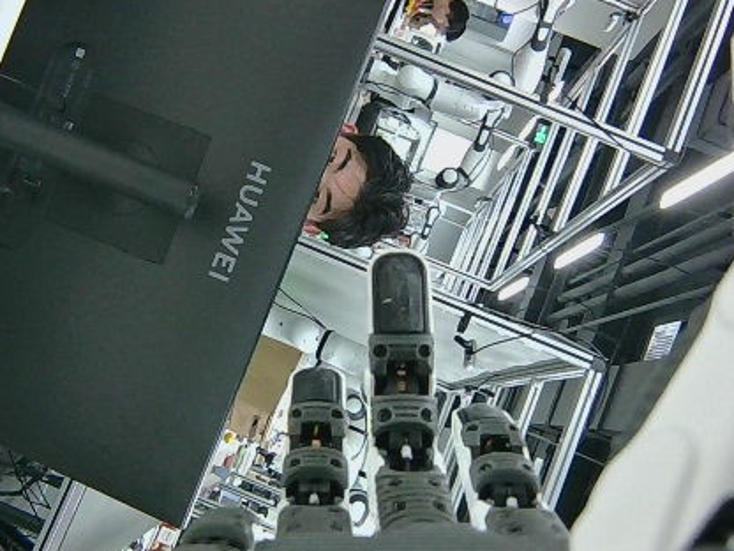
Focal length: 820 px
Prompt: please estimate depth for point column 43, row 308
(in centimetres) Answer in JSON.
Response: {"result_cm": 71.0}

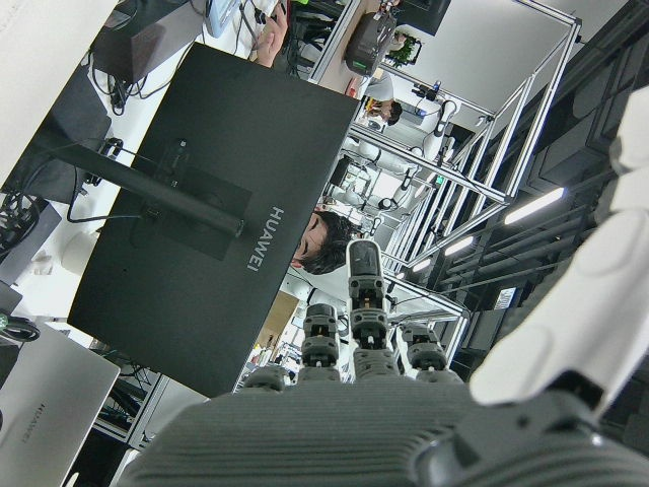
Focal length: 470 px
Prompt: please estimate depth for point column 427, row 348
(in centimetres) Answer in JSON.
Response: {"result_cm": 21.2}

